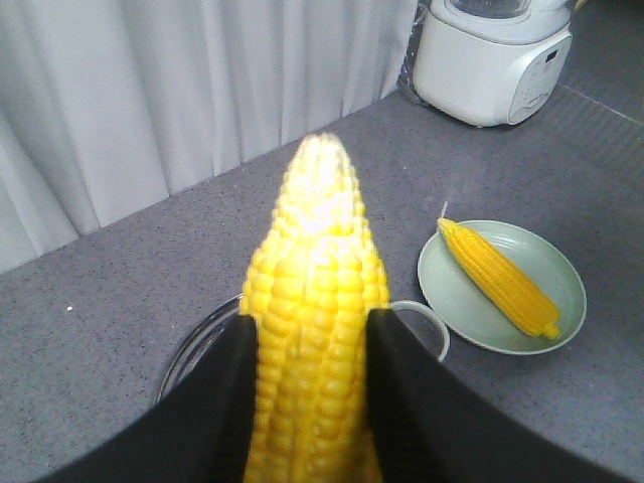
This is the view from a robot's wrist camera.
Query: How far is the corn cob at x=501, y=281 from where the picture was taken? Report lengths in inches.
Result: 22.8 in
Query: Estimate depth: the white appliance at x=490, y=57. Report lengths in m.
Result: 0.741 m
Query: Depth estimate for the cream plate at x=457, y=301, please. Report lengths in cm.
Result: 60.4 cm
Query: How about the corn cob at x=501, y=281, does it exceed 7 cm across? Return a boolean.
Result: false
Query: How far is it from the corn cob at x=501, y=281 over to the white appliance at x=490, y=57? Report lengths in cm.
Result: 35.6 cm
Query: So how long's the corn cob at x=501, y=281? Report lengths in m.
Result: 0.192 m
